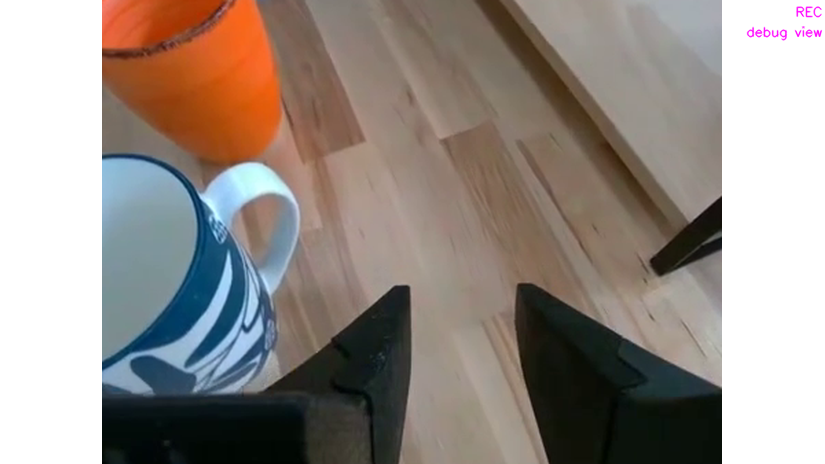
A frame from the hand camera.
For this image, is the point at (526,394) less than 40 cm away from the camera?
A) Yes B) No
A
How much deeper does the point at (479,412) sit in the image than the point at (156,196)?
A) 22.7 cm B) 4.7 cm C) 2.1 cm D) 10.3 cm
B
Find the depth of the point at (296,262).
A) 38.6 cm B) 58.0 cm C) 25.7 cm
C
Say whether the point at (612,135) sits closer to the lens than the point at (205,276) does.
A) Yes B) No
B
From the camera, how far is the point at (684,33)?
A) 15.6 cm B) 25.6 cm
B
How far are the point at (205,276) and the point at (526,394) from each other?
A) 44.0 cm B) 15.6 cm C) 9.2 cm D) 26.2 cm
B
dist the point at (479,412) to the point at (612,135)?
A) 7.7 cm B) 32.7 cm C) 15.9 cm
C
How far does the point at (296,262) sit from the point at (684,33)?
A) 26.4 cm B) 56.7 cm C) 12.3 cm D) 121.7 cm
A
